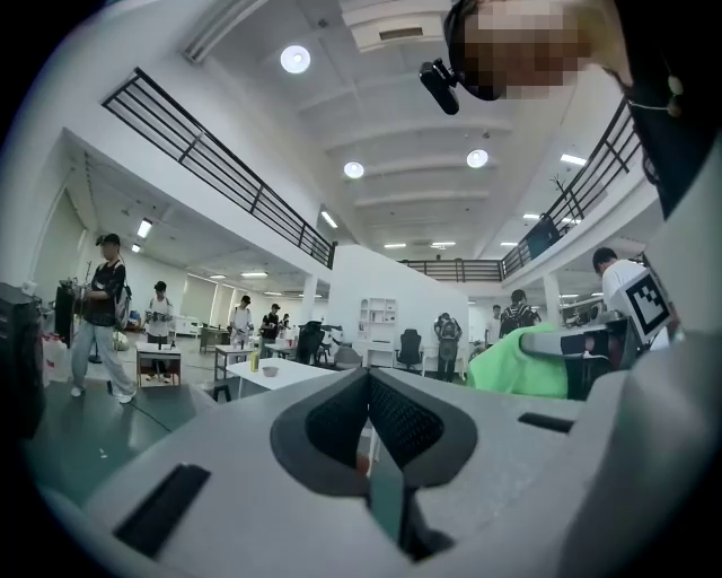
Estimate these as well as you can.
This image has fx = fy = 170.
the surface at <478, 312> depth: 507.0 centimeters
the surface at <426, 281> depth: 411.1 centimeters
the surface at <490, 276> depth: 486.2 centimeters
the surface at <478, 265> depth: 506.2 centimeters
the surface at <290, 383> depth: 92.3 centimeters
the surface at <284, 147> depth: 299.6 centimeters
